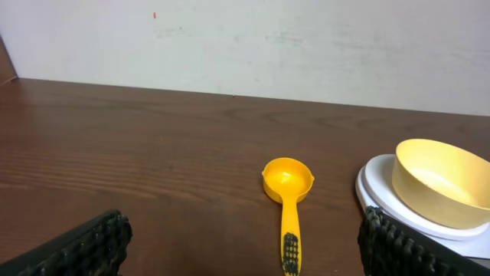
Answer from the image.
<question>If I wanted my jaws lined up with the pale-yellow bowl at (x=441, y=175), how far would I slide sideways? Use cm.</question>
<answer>right by 25.7 cm</answer>
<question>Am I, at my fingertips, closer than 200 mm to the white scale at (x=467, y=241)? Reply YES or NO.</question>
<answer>NO</answer>
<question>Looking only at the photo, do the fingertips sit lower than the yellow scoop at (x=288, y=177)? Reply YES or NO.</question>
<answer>YES</answer>
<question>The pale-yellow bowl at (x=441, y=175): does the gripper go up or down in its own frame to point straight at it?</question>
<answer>down</answer>
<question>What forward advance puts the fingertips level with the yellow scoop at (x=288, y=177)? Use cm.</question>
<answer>21.2 cm</answer>
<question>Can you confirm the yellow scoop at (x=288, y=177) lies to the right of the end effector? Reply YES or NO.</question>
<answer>YES</answer>
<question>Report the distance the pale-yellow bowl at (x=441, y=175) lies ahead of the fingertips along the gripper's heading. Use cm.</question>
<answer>20.1 cm</answer>
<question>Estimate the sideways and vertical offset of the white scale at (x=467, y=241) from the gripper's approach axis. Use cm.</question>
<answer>right by 23.6 cm, down by 14.3 cm</answer>
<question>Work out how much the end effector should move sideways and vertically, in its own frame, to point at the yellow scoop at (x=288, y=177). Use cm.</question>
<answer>right by 5.7 cm, down by 12.6 cm</answer>
